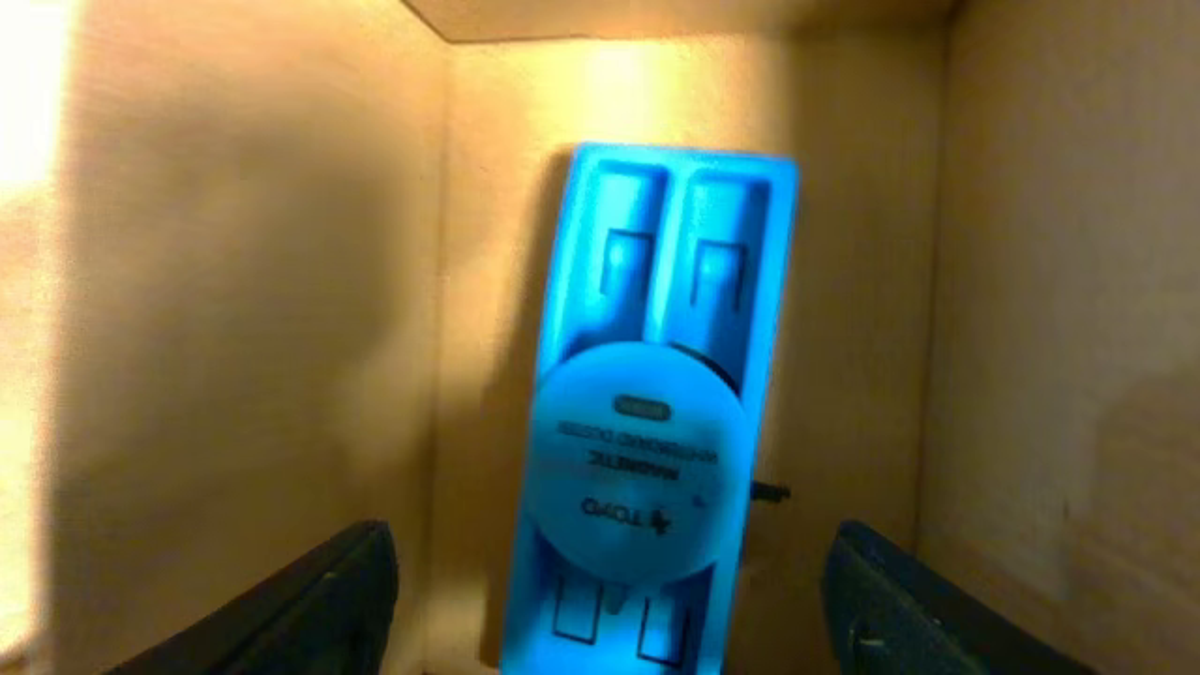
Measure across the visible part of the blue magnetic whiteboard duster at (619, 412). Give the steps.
Real size ≈ 4.8 cm
Opposite edges: (535, 399), (755, 434)
Size in the image = √((755 − 535)² + (434 − 399)²) = 223 px
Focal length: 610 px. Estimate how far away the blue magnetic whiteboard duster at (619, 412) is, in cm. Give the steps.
Distance from the camera = focal length × real size / size in the image = 610 × 4.8 / 223 = 13.1 cm
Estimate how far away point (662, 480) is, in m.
0.131
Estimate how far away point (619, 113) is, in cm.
16.2
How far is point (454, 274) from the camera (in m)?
0.172
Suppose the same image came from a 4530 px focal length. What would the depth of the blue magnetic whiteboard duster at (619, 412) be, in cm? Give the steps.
Distance from the camera = focal length × real size / size in the image = 4530 × 4.8 / 223 = 97.5 cm
